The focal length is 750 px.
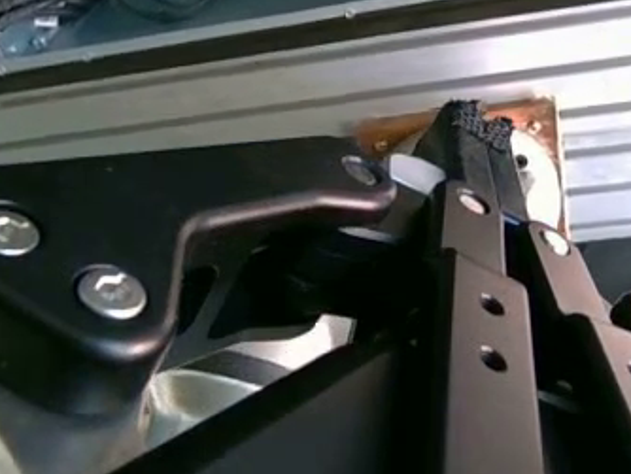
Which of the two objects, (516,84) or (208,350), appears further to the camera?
(516,84)

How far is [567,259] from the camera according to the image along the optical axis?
0.398ft

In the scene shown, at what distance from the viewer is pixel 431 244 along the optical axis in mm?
108

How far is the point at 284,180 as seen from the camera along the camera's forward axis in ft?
0.35

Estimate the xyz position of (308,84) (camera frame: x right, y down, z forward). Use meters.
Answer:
(-0.004, -0.119, 0.580)

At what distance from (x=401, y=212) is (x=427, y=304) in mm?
27

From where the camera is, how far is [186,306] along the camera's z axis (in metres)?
0.10

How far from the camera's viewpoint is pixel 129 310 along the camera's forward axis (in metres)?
0.08

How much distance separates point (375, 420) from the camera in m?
0.08

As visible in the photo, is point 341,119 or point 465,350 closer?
point 465,350

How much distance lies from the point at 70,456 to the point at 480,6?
0.30m

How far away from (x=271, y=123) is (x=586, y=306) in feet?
1.69

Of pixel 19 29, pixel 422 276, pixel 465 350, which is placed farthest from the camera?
pixel 19 29

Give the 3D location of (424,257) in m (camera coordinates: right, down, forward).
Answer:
(0.016, 0.003, 0.109)

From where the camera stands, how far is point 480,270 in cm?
10.0

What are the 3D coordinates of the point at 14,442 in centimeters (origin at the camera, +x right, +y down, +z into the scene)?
(-2.8, 1.9, 7.4)

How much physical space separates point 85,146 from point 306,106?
0.656 feet

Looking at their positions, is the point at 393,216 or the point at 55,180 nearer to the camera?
the point at 55,180

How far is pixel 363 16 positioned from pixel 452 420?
0.988ft

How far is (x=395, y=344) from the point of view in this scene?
0.09 metres

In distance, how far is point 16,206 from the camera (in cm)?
8.3

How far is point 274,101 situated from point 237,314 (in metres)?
0.50

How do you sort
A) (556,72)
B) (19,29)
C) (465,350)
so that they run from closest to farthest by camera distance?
(465,350), (19,29), (556,72)
